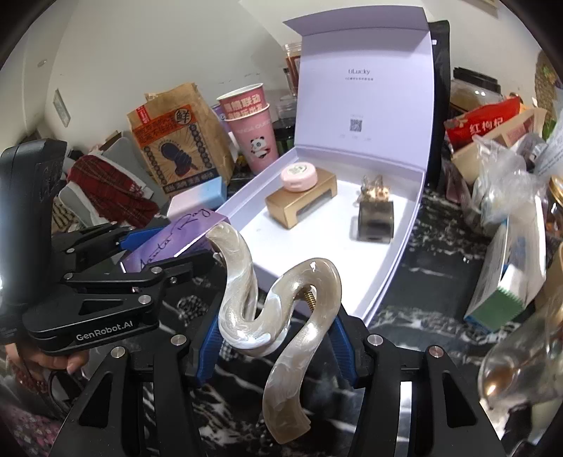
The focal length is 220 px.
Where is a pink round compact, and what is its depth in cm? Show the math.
Location: (298, 176)
Edge pixels: (282, 182), (316, 172)
Apparent size = √((316 - 282)² + (182 - 172)²) = 35 px
Real size ≈ 4.7 cm
Depth = focal length · real size / apparent size = 220 · 4.7 / 35 = 29.5 cm
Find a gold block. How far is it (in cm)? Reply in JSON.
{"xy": [284, 204], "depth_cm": 27.9}
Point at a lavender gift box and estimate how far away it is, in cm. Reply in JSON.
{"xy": [366, 75], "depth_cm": 22.7}
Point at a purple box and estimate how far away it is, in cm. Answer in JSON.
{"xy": [182, 235], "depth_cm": 15.4}
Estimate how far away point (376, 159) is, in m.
0.271
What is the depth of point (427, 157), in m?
0.221
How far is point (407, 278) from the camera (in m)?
0.209
